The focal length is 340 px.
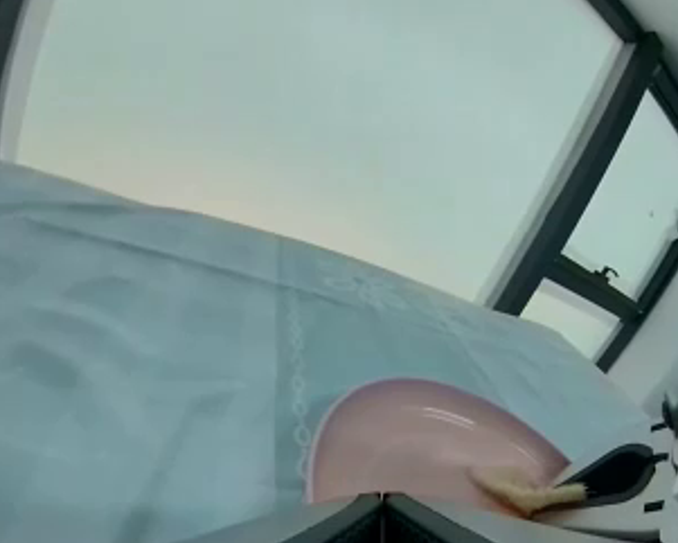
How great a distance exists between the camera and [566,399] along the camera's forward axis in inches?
17.27

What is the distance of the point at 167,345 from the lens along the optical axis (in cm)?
24.7

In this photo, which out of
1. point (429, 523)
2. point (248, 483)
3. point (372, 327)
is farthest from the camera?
point (372, 327)

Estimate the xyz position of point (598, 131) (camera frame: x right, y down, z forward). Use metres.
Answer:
(0.834, -0.496, 0.918)

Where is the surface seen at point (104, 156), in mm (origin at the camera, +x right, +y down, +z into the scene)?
(-590, -301, 782)

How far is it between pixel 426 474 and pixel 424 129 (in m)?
0.902

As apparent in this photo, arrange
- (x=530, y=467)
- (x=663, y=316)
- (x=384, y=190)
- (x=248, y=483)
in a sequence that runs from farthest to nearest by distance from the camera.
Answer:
(x=663, y=316) → (x=384, y=190) → (x=530, y=467) → (x=248, y=483)

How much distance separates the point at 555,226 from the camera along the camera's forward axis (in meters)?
1.005

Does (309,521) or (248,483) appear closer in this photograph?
(309,521)

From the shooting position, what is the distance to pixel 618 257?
119.3 cm

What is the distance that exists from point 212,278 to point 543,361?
587 mm

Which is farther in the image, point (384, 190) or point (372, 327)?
point (384, 190)

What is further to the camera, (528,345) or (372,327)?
(528,345)

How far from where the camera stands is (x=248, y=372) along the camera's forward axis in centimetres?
25.6

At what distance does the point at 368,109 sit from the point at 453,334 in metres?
0.645

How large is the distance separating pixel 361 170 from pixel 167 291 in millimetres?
714

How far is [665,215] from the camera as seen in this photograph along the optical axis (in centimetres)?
114.5

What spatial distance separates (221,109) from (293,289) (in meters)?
0.605

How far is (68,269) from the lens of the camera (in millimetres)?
280

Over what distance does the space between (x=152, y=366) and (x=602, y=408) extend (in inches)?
26.12

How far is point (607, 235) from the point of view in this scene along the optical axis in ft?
3.732

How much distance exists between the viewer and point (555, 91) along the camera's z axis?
90.7 cm

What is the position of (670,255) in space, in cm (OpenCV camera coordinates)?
(159.2, -13.7, 121.9)
